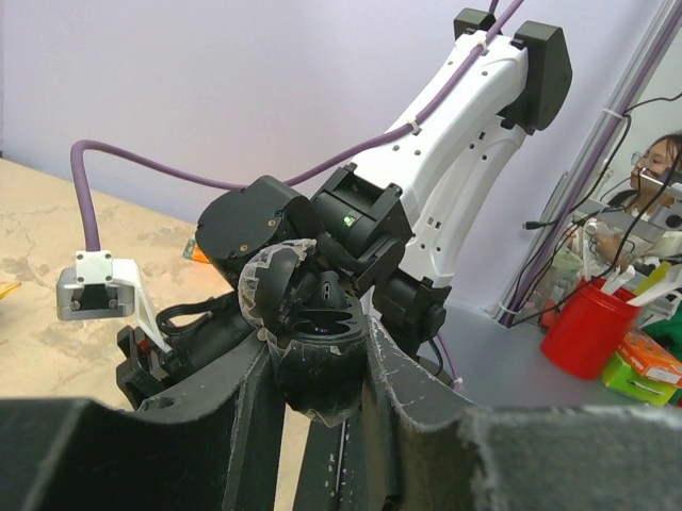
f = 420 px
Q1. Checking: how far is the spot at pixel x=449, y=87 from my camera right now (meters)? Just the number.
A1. 0.347

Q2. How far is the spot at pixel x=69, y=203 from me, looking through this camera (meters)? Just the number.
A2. 0.684

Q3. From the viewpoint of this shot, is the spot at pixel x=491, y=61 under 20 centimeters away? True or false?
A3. false

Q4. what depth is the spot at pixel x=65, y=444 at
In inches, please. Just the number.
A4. 1.3

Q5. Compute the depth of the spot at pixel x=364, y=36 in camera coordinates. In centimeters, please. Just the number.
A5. 67.4

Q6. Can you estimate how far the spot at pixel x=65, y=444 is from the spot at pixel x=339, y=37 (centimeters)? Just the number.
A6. 74.9

